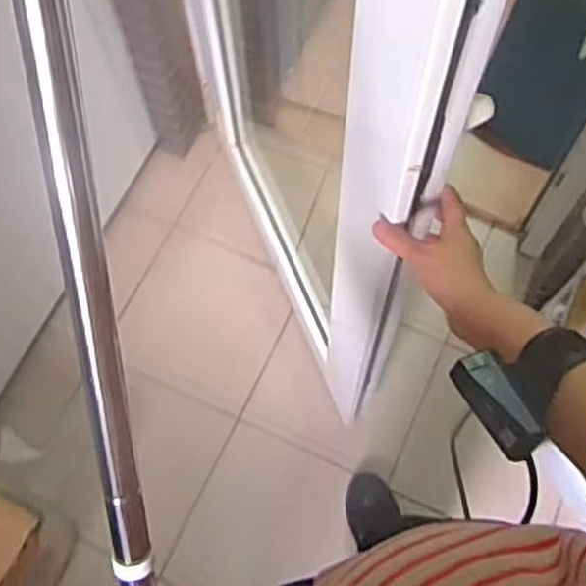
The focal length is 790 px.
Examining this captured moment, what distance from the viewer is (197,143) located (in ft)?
5.22

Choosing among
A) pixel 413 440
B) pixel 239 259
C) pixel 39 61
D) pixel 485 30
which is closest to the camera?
pixel 39 61

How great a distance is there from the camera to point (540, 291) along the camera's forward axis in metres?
1.41

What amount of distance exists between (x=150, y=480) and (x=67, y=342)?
28.7cm

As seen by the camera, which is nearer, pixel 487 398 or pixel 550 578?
pixel 550 578

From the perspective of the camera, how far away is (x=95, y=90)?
4.270 ft

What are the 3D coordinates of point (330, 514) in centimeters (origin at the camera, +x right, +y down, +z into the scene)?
(6.5, 37.4, 136.3)

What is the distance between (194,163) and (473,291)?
1106 mm

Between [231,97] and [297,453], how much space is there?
63.2 cm

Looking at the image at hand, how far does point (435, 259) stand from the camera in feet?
1.96

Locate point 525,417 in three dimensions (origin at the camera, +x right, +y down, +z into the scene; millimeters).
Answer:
(145, 77, 488)

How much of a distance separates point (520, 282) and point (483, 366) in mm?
1047

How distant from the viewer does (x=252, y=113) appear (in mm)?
1423

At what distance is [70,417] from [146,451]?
149 mm

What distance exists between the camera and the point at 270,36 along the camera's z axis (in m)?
1.40

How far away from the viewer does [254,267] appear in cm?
152.0

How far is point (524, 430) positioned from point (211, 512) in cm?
96.2

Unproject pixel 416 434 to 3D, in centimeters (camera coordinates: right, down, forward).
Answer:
(21.5, 24.2, 136.9)

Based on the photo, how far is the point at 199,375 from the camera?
1.43 m

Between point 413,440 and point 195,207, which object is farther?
point 195,207

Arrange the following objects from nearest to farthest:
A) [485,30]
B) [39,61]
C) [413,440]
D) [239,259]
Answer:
1. [39,61]
2. [485,30]
3. [413,440]
4. [239,259]

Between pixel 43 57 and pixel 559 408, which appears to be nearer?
pixel 43 57

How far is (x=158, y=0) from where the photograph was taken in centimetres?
128.3
